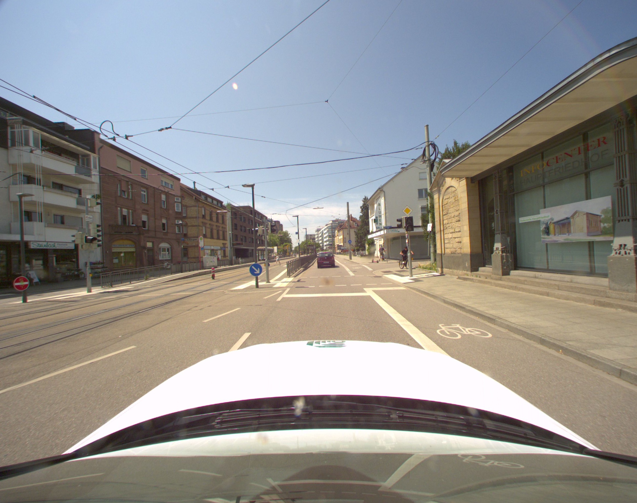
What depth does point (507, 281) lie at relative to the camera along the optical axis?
7.73 m

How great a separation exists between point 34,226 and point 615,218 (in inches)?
1191

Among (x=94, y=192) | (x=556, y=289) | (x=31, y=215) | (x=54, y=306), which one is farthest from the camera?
(x=94, y=192)

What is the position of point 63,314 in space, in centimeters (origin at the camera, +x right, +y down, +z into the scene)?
(-807, 199, 742)

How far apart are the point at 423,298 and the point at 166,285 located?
15451 millimetres

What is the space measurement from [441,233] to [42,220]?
28.0 meters

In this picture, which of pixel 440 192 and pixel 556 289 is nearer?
pixel 556 289

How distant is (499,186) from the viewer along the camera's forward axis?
9826 millimetres

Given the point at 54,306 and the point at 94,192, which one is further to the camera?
the point at 94,192

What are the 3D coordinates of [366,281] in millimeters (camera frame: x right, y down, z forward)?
(2198, 1532, 11942)

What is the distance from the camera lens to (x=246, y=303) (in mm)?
7349

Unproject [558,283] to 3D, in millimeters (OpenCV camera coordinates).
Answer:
(6054, 833, 6121)

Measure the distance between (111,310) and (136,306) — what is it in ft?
2.07

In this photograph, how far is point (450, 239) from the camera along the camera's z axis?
11344mm

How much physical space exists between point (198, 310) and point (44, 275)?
23.3 metres

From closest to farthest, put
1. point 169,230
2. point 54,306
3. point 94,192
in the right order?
point 54,306 → point 94,192 → point 169,230

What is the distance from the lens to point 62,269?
70.2ft

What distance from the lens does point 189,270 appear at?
23.4 meters

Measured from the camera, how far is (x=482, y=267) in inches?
375

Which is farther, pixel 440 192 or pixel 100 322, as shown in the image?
pixel 440 192

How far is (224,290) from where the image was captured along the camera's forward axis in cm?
1097

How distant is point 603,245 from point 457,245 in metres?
5.27

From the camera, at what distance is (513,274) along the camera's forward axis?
7.89 m
